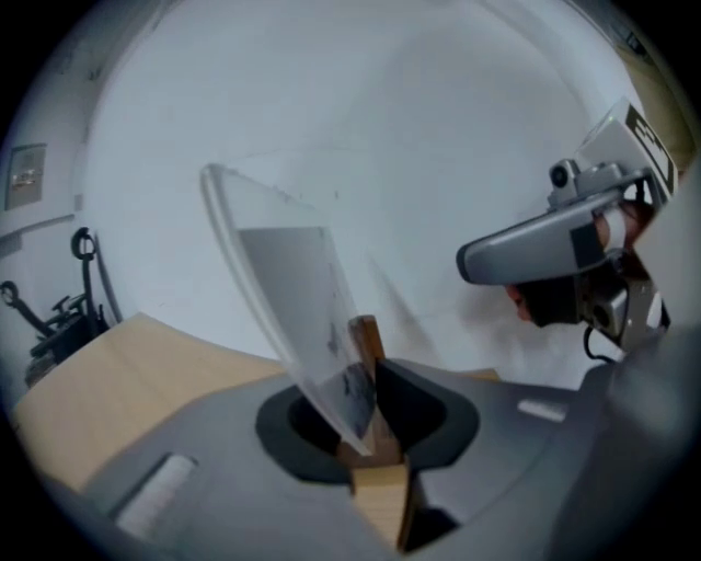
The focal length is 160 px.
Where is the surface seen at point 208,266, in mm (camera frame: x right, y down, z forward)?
(-237, -18, 213)

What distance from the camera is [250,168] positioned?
0.531 ft

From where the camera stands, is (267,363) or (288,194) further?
(267,363)

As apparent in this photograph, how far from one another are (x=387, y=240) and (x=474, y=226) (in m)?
0.10

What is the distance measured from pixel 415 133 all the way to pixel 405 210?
0.09 metres

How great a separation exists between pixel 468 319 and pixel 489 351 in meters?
0.09

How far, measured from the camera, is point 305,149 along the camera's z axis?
0.15 metres

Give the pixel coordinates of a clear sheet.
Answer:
(286,296)

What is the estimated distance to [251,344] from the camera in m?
0.25

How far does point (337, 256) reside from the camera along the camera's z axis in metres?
0.19

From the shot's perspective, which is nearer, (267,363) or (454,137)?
(454,137)

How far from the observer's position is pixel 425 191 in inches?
6.18

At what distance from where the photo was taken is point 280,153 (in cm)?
15.5

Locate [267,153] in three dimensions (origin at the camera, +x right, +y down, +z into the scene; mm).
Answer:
(-105, -147, 155)

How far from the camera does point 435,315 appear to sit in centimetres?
20.0

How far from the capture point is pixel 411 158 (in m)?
0.15

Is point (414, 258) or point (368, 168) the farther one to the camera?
point (414, 258)

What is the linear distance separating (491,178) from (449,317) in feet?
0.59
